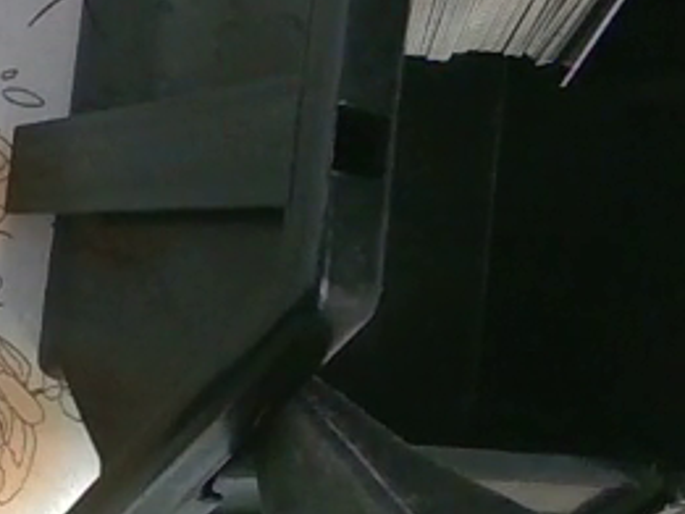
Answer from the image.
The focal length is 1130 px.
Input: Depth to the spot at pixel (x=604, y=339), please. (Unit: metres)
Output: It's roughly 0.224 m from the lens.
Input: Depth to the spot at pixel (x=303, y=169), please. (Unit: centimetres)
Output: Roughly 11.8 cm from the viewpoint.
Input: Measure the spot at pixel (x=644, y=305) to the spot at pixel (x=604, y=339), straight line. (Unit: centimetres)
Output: Roughly 1.0 cm in a straight line.
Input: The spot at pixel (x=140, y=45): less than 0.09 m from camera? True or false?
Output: false
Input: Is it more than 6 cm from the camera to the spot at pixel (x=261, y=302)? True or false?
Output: true
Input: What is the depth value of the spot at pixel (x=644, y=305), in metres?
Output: Close to 0.220 m.
